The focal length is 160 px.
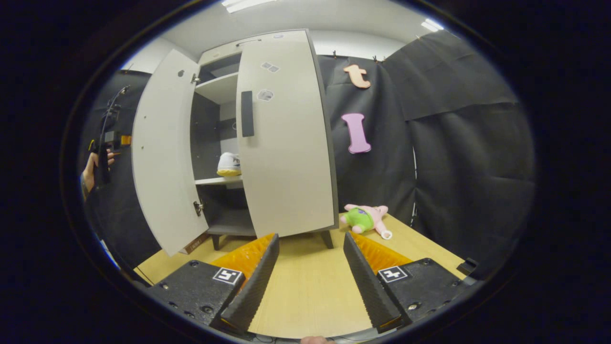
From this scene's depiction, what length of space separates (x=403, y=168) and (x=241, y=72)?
1.141m

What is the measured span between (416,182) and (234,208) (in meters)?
1.245

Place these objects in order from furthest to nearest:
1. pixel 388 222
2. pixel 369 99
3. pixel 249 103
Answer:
1. pixel 369 99
2. pixel 388 222
3. pixel 249 103

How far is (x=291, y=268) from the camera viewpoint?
0.396m

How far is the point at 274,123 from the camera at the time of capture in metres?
0.395

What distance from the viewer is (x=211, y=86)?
43.4 centimetres

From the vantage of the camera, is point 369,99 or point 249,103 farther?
point 369,99

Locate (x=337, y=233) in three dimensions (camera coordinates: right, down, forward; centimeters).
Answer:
(14.0, 29.4, 62.9)

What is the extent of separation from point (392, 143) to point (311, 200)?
0.835 metres

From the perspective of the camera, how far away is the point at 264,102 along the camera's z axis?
0.375 meters

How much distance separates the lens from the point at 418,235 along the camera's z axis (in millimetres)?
481

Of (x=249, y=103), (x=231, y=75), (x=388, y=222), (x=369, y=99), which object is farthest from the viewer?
(x=369, y=99)

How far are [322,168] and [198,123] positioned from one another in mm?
549

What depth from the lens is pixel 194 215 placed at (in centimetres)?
40.7

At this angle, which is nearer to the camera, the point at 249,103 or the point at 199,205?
the point at 249,103

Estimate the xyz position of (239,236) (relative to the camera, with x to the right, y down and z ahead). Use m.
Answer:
(-0.304, 0.314, 0.599)

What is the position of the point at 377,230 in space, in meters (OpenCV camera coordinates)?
(0.326, 0.285, 0.609)

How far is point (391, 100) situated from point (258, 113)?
1.051 metres

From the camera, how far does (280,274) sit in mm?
364

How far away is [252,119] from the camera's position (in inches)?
13.72

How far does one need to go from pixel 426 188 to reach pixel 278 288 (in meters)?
1.137

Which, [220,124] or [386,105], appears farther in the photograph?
[386,105]

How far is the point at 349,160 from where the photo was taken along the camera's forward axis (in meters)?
0.942
